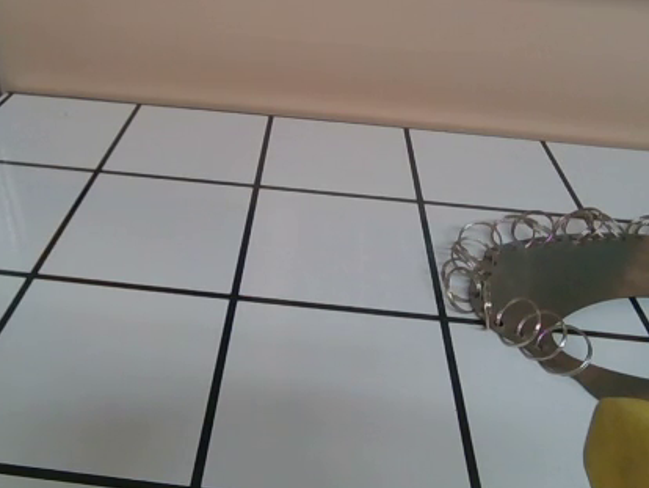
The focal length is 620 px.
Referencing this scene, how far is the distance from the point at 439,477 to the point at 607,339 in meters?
0.120

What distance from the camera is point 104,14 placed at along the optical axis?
45.4cm

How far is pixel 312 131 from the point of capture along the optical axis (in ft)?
1.450

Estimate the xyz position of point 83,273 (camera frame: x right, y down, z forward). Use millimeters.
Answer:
(-119, 15, 298)

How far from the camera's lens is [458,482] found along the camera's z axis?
23.3 cm

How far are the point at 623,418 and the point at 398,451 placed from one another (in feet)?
0.522

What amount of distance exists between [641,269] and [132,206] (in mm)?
282

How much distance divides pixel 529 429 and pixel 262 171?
21.7cm

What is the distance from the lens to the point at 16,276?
29.1 cm

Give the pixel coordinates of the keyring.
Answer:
[629,273]

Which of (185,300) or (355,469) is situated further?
(185,300)

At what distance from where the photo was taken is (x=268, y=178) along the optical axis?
15.18 inches

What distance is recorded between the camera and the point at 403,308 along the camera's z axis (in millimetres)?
304

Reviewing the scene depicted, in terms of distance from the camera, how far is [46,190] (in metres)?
0.350

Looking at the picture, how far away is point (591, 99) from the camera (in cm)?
48.8

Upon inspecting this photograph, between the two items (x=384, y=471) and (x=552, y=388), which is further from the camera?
(x=552, y=388)

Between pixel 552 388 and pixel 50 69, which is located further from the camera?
pixel 50 69

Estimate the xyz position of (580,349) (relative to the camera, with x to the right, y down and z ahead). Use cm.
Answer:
(11.6, 4.7, 29.5)
